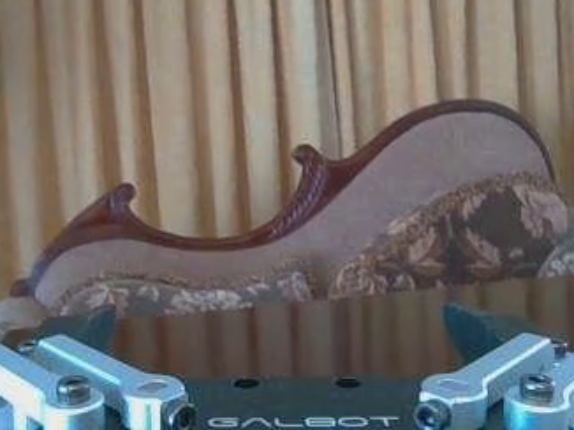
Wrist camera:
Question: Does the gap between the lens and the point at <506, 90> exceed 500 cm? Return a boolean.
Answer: false

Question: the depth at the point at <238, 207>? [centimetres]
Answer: 263.9 cm from the camera.

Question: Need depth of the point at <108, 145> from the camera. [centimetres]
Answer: Close to 251.6 cm.

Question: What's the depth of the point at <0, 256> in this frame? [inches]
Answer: Somewhere near 98.8 in.

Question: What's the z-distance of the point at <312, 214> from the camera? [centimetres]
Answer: 213.8 cm, roughly.

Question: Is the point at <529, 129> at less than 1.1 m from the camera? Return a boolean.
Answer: false

